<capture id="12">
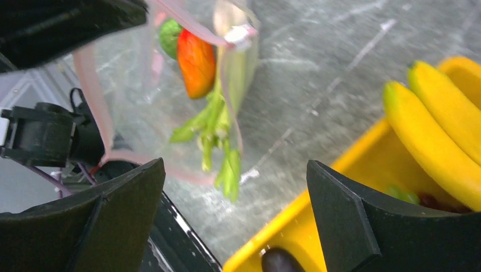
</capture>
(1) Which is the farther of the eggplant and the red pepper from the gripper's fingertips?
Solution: red pepper
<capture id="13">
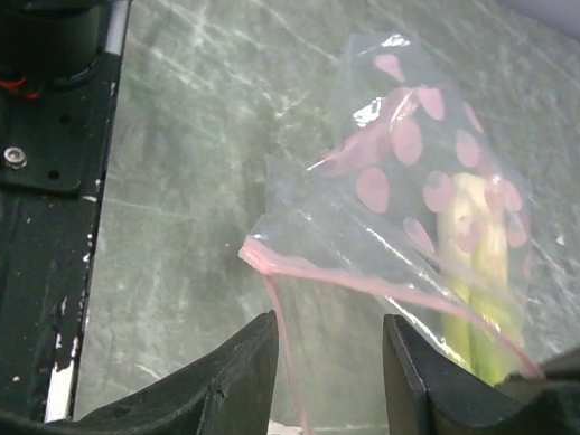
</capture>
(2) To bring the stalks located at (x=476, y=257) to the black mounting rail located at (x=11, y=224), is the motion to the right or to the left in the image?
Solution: left
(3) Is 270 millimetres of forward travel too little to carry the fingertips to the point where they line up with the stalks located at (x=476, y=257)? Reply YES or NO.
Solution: NO
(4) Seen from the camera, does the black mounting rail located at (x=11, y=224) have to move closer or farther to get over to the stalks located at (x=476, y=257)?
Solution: farther
